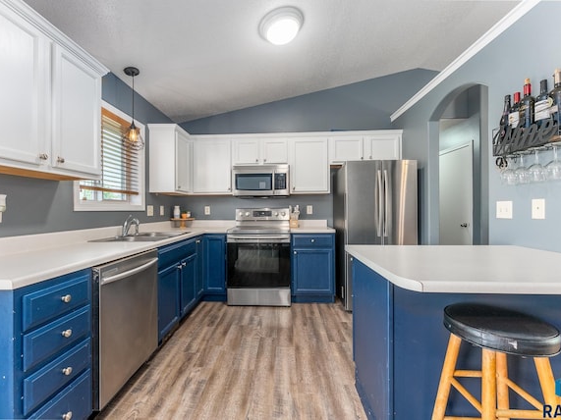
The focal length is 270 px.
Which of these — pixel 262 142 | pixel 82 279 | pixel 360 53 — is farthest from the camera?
pixel 262 142

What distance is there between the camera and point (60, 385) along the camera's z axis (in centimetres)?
118

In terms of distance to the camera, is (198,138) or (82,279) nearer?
(82,279)

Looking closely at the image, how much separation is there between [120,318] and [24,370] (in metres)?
0.55

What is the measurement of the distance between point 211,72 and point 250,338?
2.59 m

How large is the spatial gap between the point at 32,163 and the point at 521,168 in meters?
2.75

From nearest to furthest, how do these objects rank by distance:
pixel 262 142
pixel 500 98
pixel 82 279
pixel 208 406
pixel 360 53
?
pixel 82 279 < pixel 208 406 < pixel 500 98 < pixel 360 53 < pixel 262 142

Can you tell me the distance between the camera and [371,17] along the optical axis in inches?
92.3

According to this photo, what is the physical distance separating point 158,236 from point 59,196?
89cm

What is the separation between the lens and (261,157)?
3.54 m

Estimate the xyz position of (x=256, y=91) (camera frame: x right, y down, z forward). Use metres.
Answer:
(-0.30, -1.49, 3.33)

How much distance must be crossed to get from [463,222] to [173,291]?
3725mm

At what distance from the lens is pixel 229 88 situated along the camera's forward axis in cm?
310

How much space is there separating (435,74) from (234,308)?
160 inches

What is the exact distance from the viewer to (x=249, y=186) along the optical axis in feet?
11.2

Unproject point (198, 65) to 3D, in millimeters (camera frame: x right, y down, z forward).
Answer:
(-781, -1380, 2511)

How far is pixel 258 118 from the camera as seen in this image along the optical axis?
3.78 metres

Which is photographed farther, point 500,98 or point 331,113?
point 331,113

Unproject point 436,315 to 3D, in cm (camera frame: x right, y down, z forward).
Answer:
(68, 46, 118)

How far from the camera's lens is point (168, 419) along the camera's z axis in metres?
1.45

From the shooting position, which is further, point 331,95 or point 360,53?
point 331,95

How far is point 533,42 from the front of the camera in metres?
1.60

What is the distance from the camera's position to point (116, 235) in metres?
2.45
